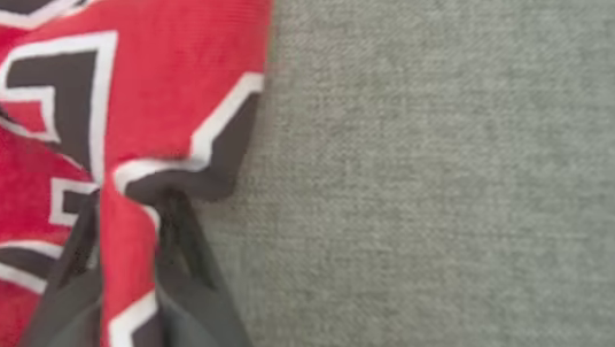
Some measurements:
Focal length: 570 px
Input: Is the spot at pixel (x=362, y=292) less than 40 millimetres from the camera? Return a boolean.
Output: False
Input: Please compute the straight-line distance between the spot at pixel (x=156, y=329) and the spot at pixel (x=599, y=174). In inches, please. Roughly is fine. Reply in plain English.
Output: The spot at pixel (x=156, y=329) and the spot at pixel (x=599, y=174) are 3 inches apart.
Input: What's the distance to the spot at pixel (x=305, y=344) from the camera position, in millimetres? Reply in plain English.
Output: The camera sees the spot at pixel (x=305, y=344) at a depth of 90 millimetres.
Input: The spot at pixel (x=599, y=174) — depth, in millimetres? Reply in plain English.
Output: The distance between the lens and the spot at pixel (x=599, y=174) is 103 millimetres.
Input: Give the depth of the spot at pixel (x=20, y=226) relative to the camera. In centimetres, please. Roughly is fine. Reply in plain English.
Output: The camera is separated from the spot at pixel (x=20, y=226) by 9 centimetres.
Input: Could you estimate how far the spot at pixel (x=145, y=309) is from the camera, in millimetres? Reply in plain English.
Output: From where the picture was taken, the spot at pixel (x=145, y=309) is about 74 millimetres away.
